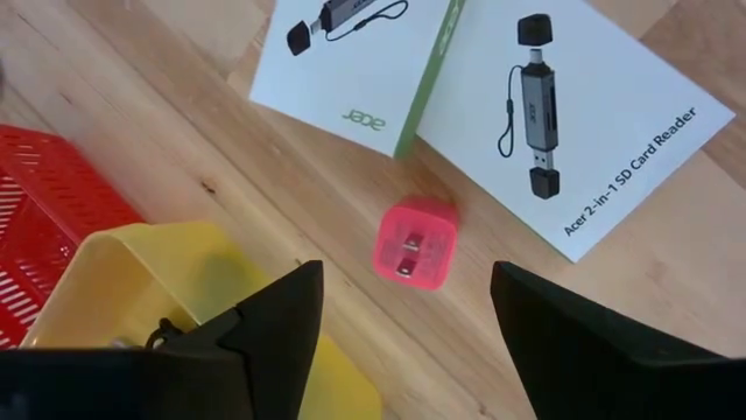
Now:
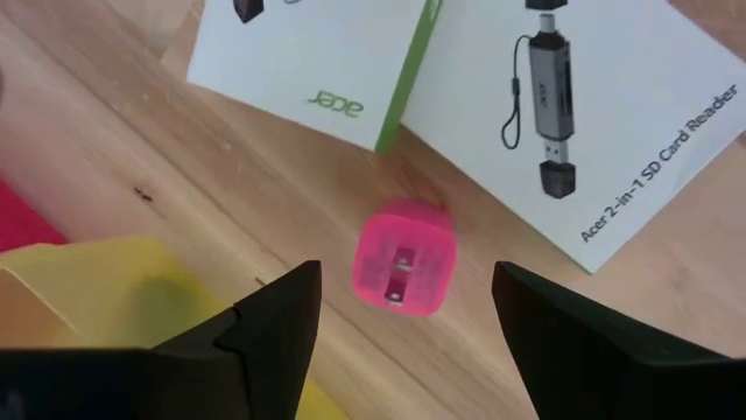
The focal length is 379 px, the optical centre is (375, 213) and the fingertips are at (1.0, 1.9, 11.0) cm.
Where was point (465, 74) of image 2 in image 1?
[469, 96]
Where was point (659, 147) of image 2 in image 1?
[630, 157]
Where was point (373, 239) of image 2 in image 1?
[390, 227]
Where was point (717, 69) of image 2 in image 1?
[678, 94]
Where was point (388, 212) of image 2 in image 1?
[403, 206]
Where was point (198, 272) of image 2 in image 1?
[249, 252]
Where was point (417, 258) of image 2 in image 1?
[425, 242]
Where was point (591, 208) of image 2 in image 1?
[572, 207]
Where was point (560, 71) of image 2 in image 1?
[546, 94]
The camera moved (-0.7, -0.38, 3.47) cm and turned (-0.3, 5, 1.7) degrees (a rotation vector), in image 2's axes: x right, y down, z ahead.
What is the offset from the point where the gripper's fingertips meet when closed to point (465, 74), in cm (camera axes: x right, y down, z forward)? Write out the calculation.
Match in image 1: (469, 96)
Lens distortion: small
With the camera's turn undone = (469, 96) rotated by (0.3, -5, -1.7) degrees = (431, 94)
Disparity in x = 431 - 465 = -34 px
Pixels from centre = 431 - 375 = 56 px
Depth = (focal length * move right - pixels from centre * move ahead) / disparity = (379 * (-0.7) - 56 * 3.47) / (-34) = (-265.3 - 194.32) / (-34) = -459.62 / (-34) = 13.5 cm
Right of the camera = (x - centre x) * depth / focal length = (465 - 375) * 13.5 / 379 = 3.2 cm
Down from the camera = (y - centre y) * depth / focal length = (74 - 213) * 13.5 / 379 = -5.0 cm
From the fingertips = (right, down, depth) - fingertips = (3.2, -5.0, 13.5) - (1.0, 1.9, 11.0) = (2.2, -6.9, 2.5) cm
Between the fingers? no
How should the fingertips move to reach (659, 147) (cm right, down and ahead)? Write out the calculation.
Match in image 1: (630, 157)
Lens distortion: small
With the camera's turn undone = (630, 157) rotated by (0.3, -5, -1.7) degrees = (583, 151)
Disparity in x = 583 - 659 = -76 px
Pixels from centre = 583 - 375 = 208 px
Depth = (focal length * move right - pixels from centre * move ahead) / disparity = (379 * (-0.7) - 208 * 3.47) / (-76) = (-265.3 - 721.76) / (-76) = -987.06 / (-76) = 13.0 cm
Right of the camera ≈ 9.9 cm
Down from the camera ≈ -2.3 cm
From the fingertips = (right, down, depth) - fingertips = (9.9, -2.3, 13.0) - (1.0, 1.9, 11.0) = (8.9, -4.2, 2.0) cm
Between the fingers? no
